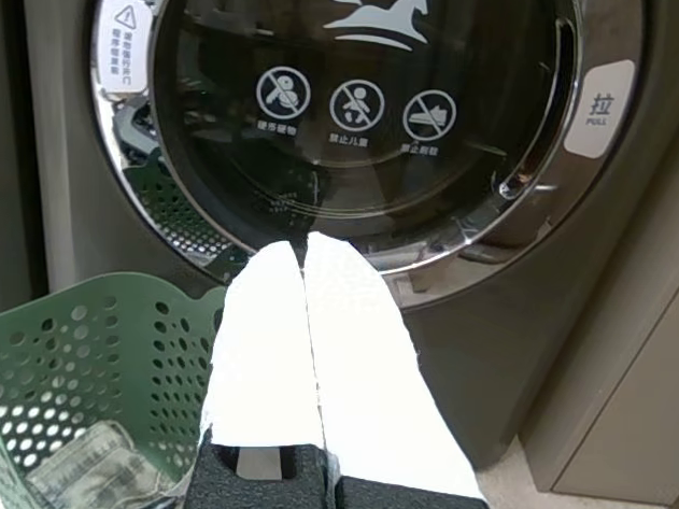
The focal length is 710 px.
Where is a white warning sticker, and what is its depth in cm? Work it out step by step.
Position in the image: (124, 15)
Endpoints: (95, 39), (147, 43)
Size in pixels = √((147 − 95)² + (43 − 39)²) = 52 px
True size ≈ 5.1 cm
Depth = focal length × true size / size in pixels = 710 × 5.1 / 52 = 69.6 cm
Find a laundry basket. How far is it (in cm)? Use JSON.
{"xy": [90, 357], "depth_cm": 90.3}
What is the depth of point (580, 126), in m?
0.709
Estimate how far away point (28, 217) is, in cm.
89.2
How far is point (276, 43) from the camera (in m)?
0.681
